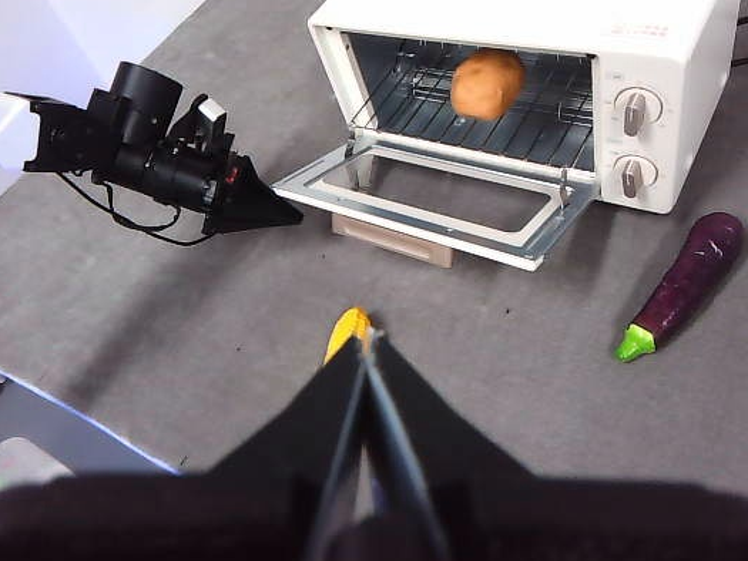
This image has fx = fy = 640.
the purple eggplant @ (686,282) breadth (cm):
3.8
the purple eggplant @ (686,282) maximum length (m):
0.152
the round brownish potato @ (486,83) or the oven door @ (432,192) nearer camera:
round brownish potato
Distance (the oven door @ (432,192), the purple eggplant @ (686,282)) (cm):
28.4
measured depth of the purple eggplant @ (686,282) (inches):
21.3
